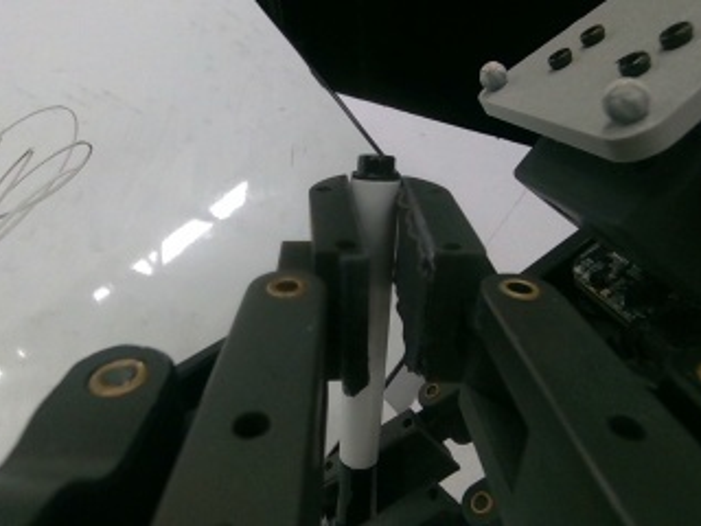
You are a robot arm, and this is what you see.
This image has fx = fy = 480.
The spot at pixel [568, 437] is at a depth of 5.3 cm.
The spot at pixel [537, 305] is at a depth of 7.7 cm.
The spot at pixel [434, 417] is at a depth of 17.0 cm.
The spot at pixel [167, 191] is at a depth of 20.3 cm.
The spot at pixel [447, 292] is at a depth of 9.0 cm.
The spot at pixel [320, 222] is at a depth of 10.0 cm.
